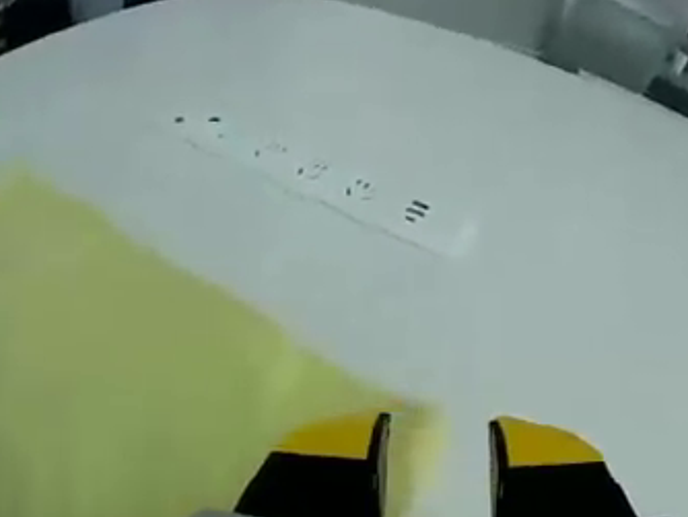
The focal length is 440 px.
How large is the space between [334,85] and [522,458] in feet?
1.448

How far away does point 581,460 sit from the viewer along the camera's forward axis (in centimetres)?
7.7

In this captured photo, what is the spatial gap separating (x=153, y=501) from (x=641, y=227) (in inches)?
15.96

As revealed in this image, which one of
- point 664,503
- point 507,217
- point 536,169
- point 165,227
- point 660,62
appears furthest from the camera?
point 660,62

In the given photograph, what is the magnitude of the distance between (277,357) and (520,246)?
0.184 m

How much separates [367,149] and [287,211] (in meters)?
0.109

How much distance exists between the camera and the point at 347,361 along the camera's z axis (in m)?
0.209

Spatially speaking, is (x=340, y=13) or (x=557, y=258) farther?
(x=340, y=13)

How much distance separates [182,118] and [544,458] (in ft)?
1.257

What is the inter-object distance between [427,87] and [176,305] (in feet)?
1.302

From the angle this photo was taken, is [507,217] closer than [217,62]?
Yes

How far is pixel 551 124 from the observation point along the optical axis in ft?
1.510

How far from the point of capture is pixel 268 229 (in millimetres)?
272

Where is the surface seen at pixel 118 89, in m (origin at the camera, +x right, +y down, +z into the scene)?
(-0.253, -0.171, 0.401)

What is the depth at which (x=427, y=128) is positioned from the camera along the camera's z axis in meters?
0.399

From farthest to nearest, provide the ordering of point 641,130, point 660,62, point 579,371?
1. point 660,62
2. point 641,130
3. point 579,371

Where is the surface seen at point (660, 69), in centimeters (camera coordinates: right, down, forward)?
(114.5, -69.8, 118.0)

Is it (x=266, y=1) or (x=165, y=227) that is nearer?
(x=165, y=227)

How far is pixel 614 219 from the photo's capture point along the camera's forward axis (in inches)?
12.85

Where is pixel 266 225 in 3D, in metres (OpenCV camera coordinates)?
(-0.049, -0.020, 0.274)

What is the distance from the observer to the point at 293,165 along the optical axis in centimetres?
32.7

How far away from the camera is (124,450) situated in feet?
0.504

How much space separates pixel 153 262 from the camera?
237 mm
